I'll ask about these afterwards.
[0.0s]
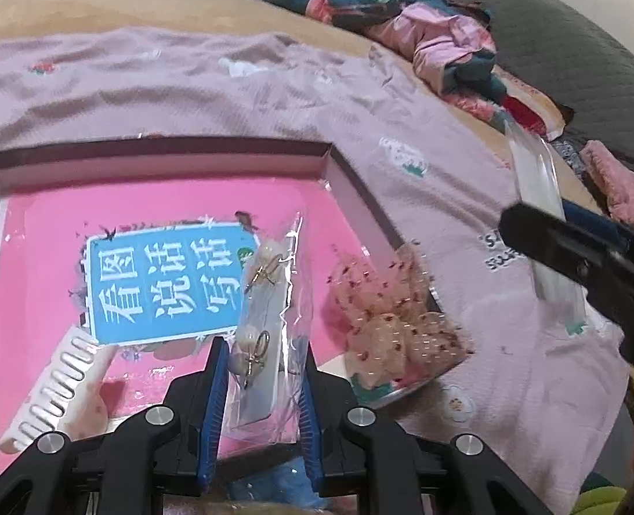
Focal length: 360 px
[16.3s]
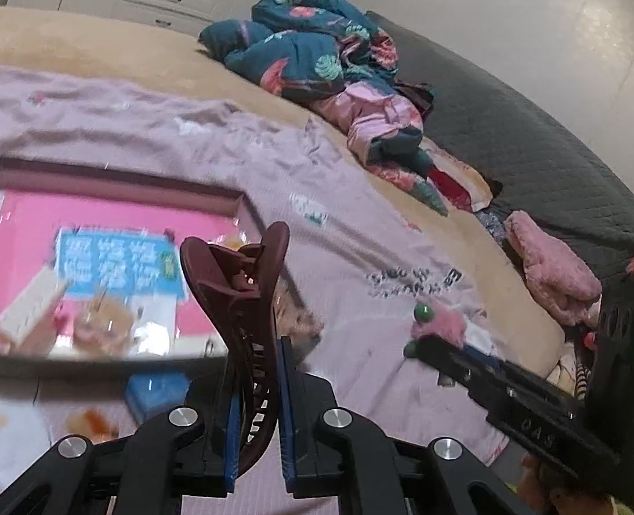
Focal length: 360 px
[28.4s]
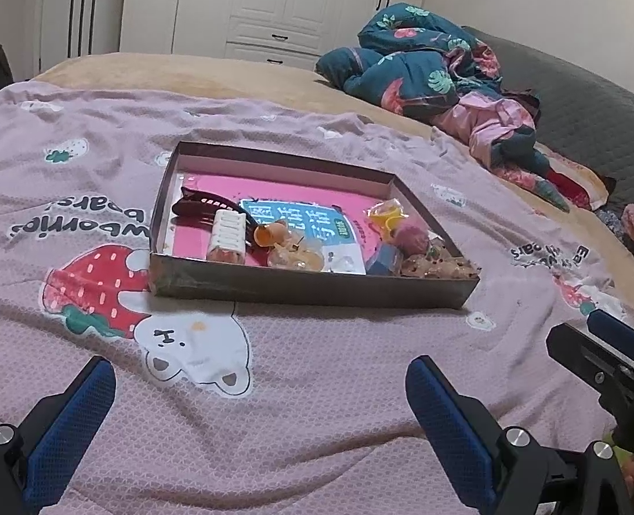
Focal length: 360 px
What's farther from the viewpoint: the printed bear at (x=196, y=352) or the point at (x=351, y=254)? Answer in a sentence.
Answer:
Of the printed bear at (x=196, y=352) and the point at (x=351, y=254), the one sitting further away is the point at (x=351, y=254).
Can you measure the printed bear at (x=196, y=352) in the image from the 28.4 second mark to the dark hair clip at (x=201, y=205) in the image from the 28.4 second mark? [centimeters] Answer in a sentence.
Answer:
As the crow flies, the printed bear at (x=196, y=352) in the image from the 28.4 second mark to the dark hair clip at (x=201, y=205) in the image from the 28.4 second mark is 15.7 cm.
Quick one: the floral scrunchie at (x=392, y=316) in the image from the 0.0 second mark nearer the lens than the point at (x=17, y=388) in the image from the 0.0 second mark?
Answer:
nope
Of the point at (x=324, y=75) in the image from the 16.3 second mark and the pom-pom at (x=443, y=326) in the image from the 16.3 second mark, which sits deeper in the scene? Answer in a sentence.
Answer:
For the point at (x=324, y=75) in the image from the 16.3 second mark versus the pom-pom at (x=443, y=326) in the image from the 16.3 second mark, the deeper object is the point at (x=324, y=75) in the image from the 16.3 second mark.
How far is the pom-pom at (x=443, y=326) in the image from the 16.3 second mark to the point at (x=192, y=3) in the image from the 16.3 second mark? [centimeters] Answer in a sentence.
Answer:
A straight line from the pom-pom at (x=443, y=326) in the image from the 16.3 second mark to the point at (x=192, y=3) in the image from the 16.3 second mark would be 279.1 cm long.
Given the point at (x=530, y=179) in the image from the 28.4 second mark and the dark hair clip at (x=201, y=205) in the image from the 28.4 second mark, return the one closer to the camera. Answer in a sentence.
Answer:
Of the dark hair clip at (x=201, y=205) in the image from the 28.4 second mark and the point at (x=530, y=179) in the image from the 28.4 second mark, the one nearer the lens is the dark hair clip at (x=201, y=205) in the image from the 28.4 second mark.
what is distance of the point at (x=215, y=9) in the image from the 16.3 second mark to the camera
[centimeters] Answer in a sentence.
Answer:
From the lens, the point at (x=215, y=9) in the image from the 16.3 second mark is about 213.9 cm away.
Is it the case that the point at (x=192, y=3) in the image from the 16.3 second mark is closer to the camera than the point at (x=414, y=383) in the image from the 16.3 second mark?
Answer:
nope
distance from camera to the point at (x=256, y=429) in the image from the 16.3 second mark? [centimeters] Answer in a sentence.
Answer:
The distance between the lens and the point at (x=256, y=429) in the image from the 16.3 second mark is 9.9 cm.
